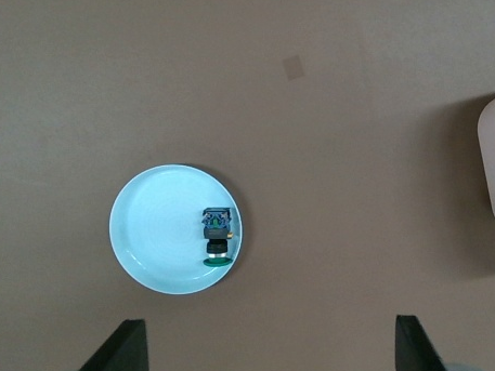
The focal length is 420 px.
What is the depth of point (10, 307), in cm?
61.5
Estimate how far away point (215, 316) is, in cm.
61.4
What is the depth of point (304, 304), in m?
0.610
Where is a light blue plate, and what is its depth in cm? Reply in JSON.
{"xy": [156, 226], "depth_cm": 59.8}
